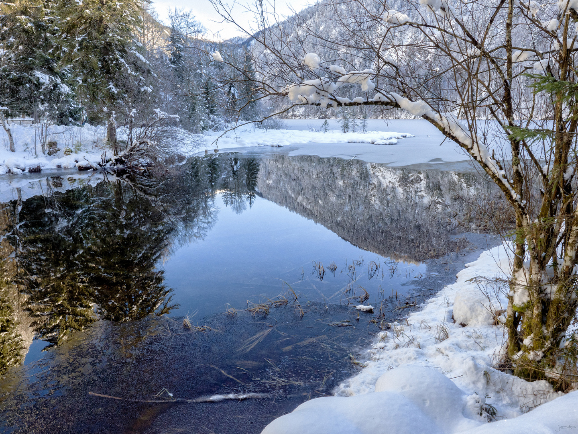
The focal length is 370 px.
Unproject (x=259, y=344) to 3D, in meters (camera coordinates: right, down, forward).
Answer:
(-0.42, 1.81, 5.26)

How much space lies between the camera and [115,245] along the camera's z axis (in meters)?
9.44

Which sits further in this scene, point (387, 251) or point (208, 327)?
point (387, 251)

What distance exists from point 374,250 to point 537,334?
5916mm

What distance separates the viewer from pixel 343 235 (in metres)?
10.4

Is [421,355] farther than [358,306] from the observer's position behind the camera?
No

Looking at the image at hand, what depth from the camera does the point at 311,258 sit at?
28.7ft

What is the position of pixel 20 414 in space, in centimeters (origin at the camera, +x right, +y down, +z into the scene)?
(-287, 211, 396)

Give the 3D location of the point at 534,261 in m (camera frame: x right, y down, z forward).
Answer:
(2.11, 0.38, 3.18)

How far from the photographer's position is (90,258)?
854cm

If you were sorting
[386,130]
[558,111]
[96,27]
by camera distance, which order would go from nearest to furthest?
[558,111] → [96,27] → [386,130]

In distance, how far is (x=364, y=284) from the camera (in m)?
7.18

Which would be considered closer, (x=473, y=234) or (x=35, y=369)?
(x=35, y=369)

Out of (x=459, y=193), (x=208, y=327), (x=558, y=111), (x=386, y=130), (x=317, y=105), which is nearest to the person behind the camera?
(x=558, y=111)

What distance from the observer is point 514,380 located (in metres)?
3.36

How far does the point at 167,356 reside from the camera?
5017 millimetres

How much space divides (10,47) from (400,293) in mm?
26673

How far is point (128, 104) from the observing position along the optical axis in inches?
847

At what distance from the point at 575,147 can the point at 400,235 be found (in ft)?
23.9

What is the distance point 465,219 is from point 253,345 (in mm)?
8496

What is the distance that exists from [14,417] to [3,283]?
13.9ft

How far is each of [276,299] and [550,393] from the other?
4282 millimetres

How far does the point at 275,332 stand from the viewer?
5.56 meters
